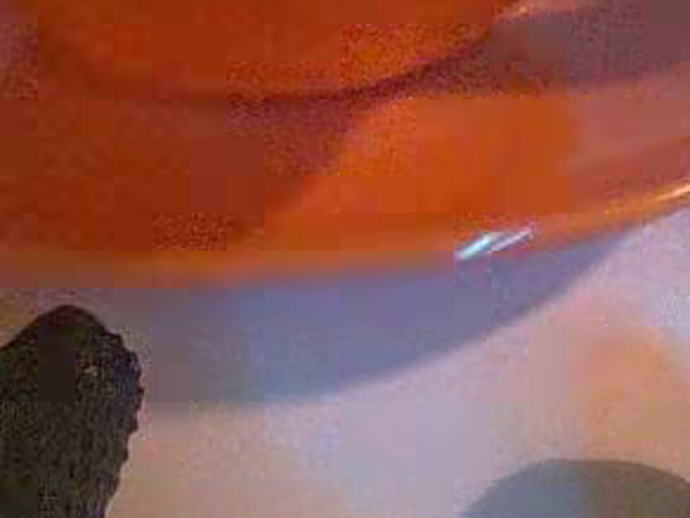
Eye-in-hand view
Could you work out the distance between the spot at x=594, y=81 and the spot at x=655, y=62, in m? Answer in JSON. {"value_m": 0.012}
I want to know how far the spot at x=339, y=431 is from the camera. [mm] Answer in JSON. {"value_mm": 114}
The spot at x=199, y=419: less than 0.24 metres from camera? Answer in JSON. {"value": true}
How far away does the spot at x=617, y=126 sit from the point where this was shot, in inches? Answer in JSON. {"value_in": 5.8}
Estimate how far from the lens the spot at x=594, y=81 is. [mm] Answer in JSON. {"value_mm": 156}
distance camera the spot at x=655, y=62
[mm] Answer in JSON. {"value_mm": 159}
